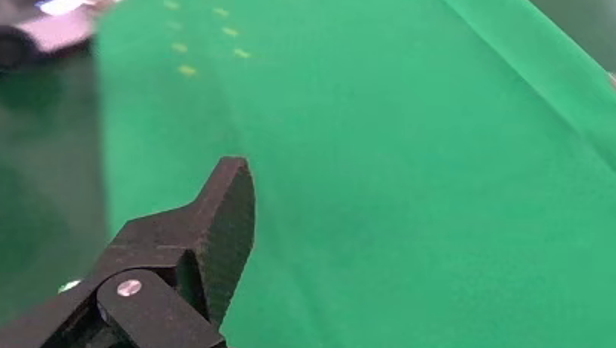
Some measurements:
What's the camera's distance to the point at <463, 316>?
0.541 metres

What's the camera's distance to the point at <417, 15>?
0.843 metres

What's the camera's distance to the point at <502, 128>?
0.674 metres

What's the camera's distance to the point at <121, 161>?
0.793 metres

